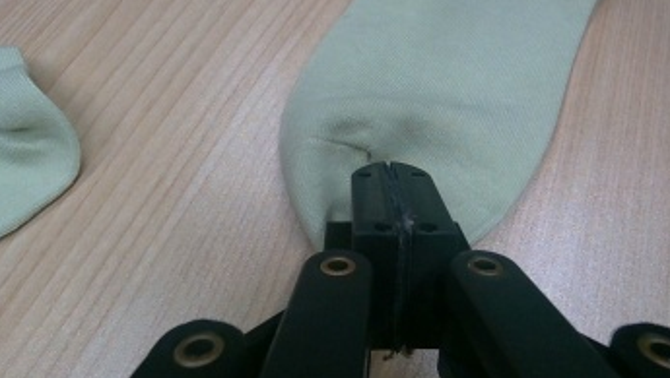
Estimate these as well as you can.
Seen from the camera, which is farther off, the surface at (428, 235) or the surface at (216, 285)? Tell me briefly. The surface at (216, 285) is more distant.
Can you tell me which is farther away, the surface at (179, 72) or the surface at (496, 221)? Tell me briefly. The surface at (179, 72), by depth.
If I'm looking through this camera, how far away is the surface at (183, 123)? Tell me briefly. The surface at (183, 123) sits about 13.2 centimeters away.
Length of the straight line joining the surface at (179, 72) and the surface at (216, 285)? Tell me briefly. 7.5 centimeters
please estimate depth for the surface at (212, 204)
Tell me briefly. Close to 11.8 centimeters.
